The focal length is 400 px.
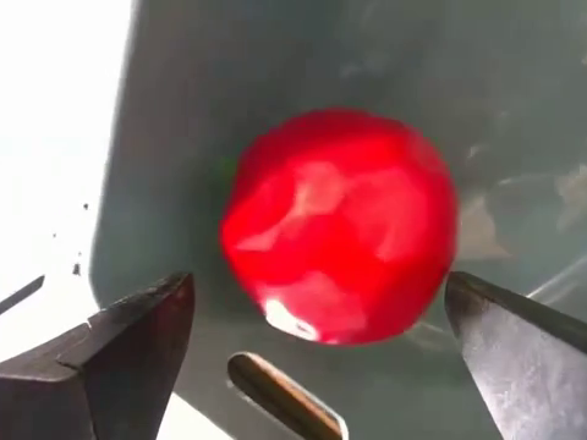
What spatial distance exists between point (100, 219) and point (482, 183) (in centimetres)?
11.7

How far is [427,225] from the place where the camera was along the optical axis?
9.0 centimetres

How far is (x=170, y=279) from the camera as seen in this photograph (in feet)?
0.312

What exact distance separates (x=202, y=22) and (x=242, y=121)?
4.0 cm

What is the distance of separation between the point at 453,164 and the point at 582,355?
3.19 inches

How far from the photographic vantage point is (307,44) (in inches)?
4.94

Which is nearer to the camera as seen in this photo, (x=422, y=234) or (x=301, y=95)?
(x=422, y=234)

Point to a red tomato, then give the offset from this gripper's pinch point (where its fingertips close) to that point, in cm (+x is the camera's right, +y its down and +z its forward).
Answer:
(338, 259), offset (0.1, -1.1, -2.0)

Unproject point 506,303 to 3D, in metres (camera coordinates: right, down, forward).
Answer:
(0.044, 0.017, 0.082)

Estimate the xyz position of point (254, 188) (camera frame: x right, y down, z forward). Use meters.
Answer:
(-0.010, -0.008, 0.098)

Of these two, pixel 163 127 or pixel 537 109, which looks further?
pixel 537 109

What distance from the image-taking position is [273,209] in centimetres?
9.3

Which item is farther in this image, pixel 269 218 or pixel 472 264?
pixel 472 264

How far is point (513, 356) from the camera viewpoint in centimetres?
7.9

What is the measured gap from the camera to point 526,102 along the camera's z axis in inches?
4.57

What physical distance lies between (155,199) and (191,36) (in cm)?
4.5

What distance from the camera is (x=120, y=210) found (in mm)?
102

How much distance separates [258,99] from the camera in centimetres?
12.2
